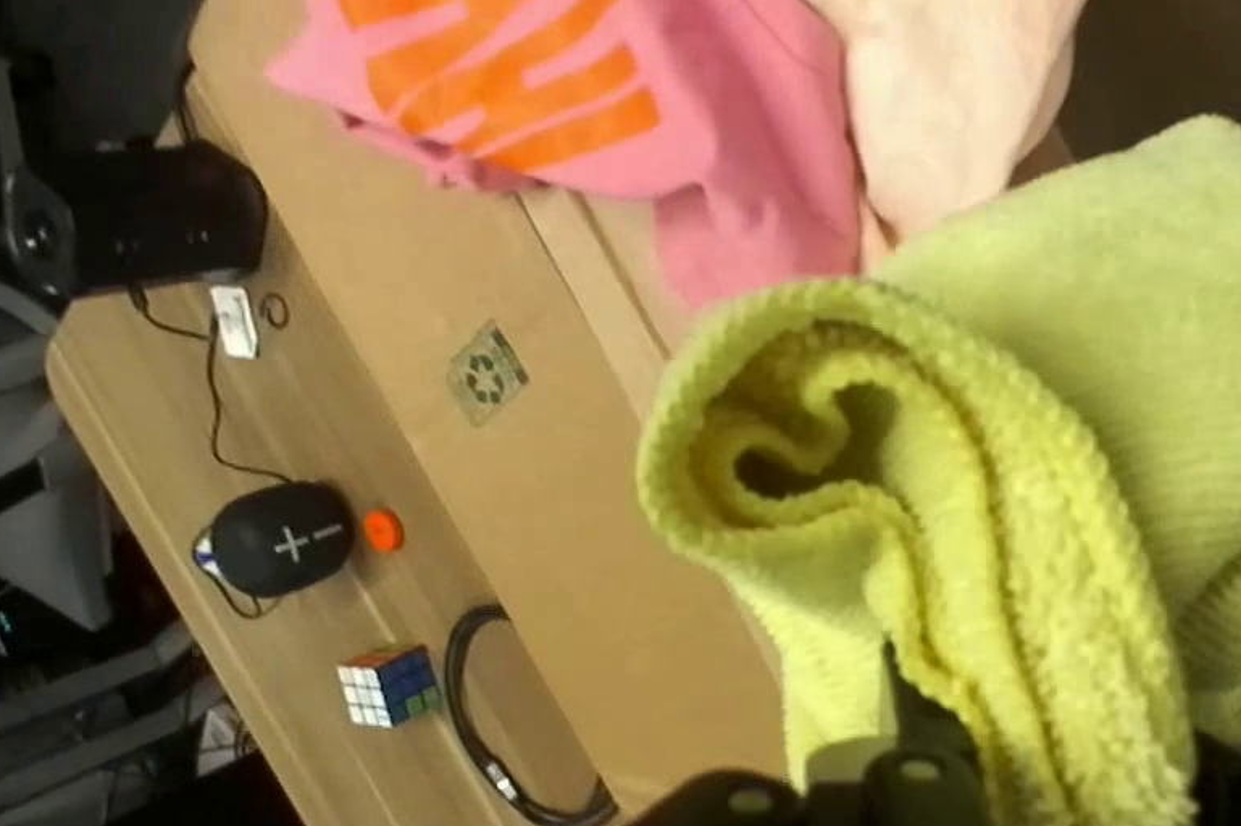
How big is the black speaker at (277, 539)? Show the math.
Physical size ≈ 13.5 cm
Edge pixels: (205, 570), (351, 509)
Size in the image = √((351 - 205)² + (570 - 509)²) = 158 px
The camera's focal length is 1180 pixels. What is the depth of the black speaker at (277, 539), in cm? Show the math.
Depth = focal length · physical size / size in the image = 1180 · 13.5 / 158 = 100.8 cm
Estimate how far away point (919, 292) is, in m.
0.158
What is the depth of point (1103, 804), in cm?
13.6
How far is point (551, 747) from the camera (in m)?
1.047
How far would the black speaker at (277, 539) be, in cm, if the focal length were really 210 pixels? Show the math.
Depth = focal length · physical size / size in the image = 210 · 13.5 / 158 = 17.9 cm
